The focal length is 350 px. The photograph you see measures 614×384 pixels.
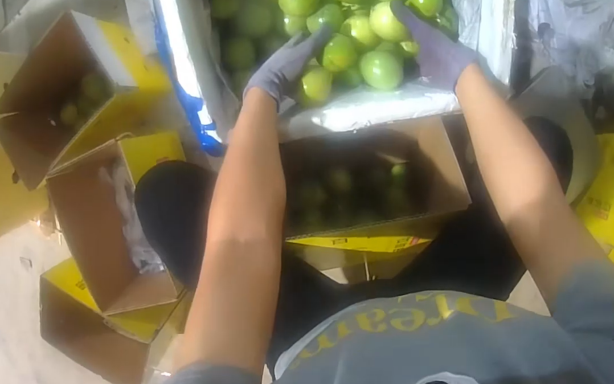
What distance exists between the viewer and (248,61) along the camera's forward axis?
0.520m

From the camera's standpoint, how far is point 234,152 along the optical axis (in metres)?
0.367

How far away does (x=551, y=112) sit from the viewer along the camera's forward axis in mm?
598

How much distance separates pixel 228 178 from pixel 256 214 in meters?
0.049

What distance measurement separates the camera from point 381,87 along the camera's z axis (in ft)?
1.549

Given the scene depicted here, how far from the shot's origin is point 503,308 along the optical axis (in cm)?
21.9

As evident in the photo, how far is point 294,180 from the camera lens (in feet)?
2.106

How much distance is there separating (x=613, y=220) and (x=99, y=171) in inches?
45.23

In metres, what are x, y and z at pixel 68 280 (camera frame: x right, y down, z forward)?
(-0.461, 0.170, 0.544)

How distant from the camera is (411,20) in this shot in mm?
405

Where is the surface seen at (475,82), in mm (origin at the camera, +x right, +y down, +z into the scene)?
(203, -133, 374)

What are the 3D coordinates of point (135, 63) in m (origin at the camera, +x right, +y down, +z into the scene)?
(-0.362, -0.269, 0.636)

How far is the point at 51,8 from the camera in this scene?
2.101 feet

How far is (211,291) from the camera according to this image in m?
0.271
